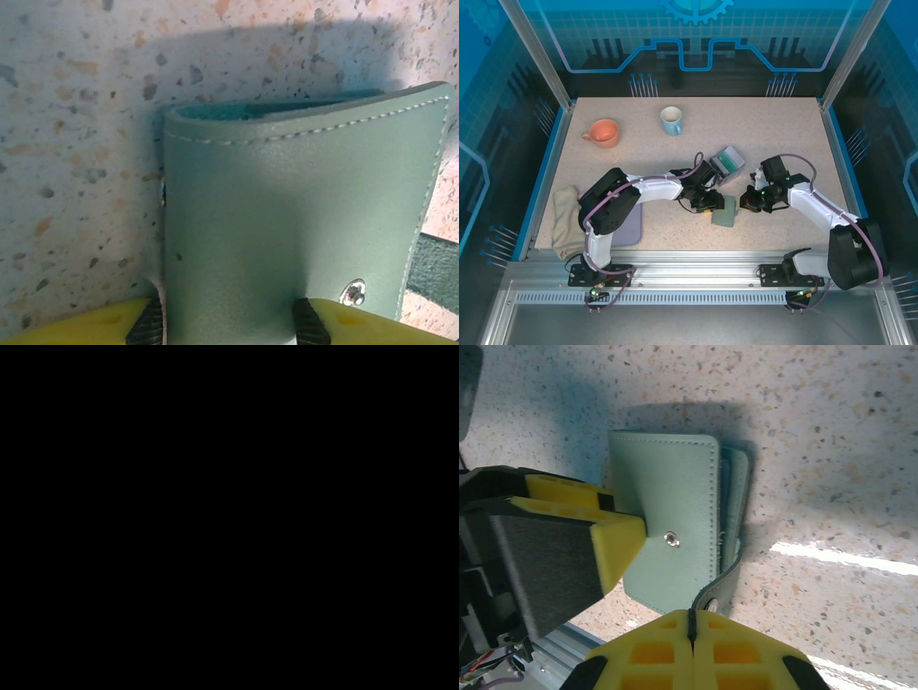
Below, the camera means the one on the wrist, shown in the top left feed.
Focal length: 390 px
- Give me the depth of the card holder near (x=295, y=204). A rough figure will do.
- 0.08 metres
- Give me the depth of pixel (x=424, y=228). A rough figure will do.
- 0.16 metres
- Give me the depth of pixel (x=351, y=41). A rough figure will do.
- 0.10 metres
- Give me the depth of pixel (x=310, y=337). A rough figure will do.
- 0.08 metres
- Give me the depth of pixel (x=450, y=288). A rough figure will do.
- 0.12 metres
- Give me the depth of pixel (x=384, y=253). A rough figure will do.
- 0.11 metres
